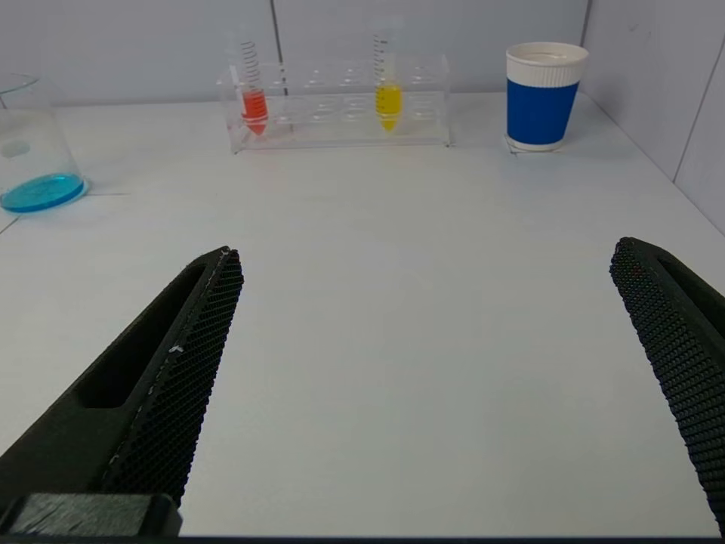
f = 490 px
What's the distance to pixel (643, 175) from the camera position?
450 mm
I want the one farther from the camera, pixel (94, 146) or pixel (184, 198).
pixel (94, 146)
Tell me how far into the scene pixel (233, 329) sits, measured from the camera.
315 mm
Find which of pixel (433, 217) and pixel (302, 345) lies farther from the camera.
pixel (433, 217)
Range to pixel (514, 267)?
350 mm
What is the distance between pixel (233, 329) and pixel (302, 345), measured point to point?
47 mm
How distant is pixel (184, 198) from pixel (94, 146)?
199 mm
